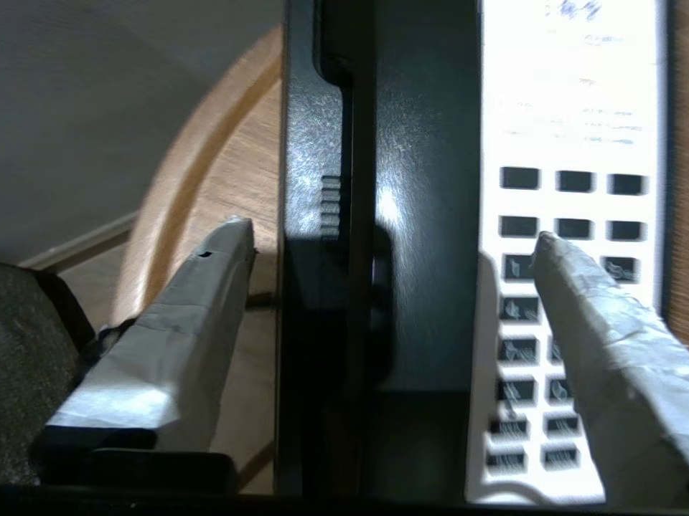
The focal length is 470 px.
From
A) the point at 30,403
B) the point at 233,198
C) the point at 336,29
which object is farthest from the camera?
the point at 30,403

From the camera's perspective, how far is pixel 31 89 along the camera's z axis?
332 mm

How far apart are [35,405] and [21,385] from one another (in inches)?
0.98

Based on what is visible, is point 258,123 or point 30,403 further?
point 30,403

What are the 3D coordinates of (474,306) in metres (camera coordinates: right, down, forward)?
(0.043, 0.016, 0.153)

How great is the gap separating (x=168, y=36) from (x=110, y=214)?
0.381 meters

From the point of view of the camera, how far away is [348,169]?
164mm

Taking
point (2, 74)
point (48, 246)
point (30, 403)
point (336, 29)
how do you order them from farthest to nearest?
point (48, 246) > point (30, 403) > point (2, 74) > point (336, 29)

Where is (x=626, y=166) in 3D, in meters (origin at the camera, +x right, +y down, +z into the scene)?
(0.114, -0.037, 0.185)

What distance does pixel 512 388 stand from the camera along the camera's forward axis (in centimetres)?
16.0

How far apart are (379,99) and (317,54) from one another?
26mm

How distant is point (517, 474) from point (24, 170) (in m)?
0.470

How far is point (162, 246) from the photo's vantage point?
0.194 m

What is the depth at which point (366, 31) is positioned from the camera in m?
0.166

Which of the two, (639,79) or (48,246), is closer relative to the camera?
(639,79)

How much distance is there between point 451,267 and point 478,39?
88mm

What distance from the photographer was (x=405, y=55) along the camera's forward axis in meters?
0.168

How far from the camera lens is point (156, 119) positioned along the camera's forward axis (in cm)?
47.2

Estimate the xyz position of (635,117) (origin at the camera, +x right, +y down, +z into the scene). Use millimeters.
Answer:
(119, -57, 186)

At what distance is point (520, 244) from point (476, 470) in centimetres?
8.5

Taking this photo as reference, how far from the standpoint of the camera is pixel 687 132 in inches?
9.99

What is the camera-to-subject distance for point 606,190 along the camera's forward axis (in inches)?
7.22

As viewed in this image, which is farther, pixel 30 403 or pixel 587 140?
pixel 30 403
